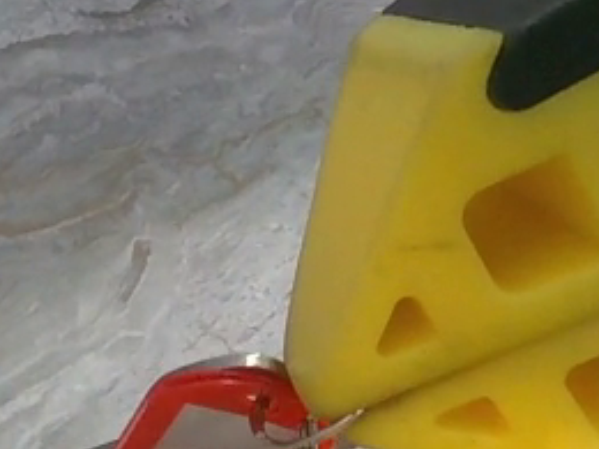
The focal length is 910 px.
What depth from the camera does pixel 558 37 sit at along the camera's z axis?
65 millimetres

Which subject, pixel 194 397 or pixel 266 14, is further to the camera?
pixel 266 14

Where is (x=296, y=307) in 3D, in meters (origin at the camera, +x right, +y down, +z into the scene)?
(0.000, 0.008, 0.092)

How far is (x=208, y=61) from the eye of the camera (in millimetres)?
349

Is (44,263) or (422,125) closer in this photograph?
(422,125)

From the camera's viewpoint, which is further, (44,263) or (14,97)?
(14,97)

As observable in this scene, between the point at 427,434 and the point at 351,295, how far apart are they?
0.016 metres

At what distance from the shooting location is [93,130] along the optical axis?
31.3cm

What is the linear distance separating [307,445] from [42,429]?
0.177 m

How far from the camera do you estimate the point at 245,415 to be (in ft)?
0.323

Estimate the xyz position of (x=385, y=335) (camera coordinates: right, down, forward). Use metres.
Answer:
(0.008, 0.010, 0.081)

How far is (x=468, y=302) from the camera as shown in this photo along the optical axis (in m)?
0.076

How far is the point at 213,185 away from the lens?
316 millimetres

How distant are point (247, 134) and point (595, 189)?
269 mm

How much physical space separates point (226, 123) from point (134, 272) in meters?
0.075

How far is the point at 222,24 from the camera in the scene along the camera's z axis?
1.190 feet

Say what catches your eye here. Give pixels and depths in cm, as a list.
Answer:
- red tag (194, 443): 10.3 cm

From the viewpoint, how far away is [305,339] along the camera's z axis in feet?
0.285
